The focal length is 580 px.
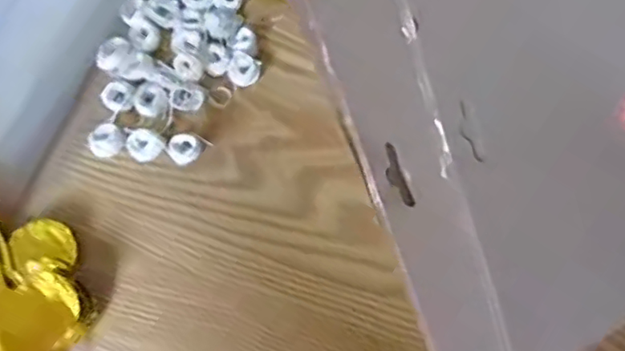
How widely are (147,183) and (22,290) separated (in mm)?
92

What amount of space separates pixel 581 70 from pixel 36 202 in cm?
33.3

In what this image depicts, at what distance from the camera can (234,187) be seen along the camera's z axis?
1.242 ft

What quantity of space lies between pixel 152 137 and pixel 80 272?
9.2 cm

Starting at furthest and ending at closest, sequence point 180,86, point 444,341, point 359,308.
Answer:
point 180,86 > point 359,308 > point 444,341

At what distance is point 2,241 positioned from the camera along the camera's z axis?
0.376 meters

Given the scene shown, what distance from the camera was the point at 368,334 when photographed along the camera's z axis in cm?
34.0

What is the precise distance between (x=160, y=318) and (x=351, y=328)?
0.373ft

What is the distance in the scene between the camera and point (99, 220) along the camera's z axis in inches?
15.00

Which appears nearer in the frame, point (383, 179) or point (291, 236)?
point (383, 179)

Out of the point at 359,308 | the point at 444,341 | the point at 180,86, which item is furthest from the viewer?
the point at 180,86

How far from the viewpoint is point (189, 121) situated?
1.297ft

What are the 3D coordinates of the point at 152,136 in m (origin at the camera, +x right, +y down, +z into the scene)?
(-0.101, -0.025, 0.390)

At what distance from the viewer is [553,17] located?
281 millimetres

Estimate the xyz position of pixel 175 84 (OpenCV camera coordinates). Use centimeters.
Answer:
(-8.9, -6.0, 39.7)

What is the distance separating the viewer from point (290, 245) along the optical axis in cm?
36.1

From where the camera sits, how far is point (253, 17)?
0.418 metres

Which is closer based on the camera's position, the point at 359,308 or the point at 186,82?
the point at 359,308

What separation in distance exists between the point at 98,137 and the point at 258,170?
0.342 ft

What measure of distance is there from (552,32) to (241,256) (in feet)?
0.725

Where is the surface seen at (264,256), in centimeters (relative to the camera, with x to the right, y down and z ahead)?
(-2.9, 4.9, 36.3)

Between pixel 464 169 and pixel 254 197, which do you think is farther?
pixel 254 197

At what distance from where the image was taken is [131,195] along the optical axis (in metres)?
0.385
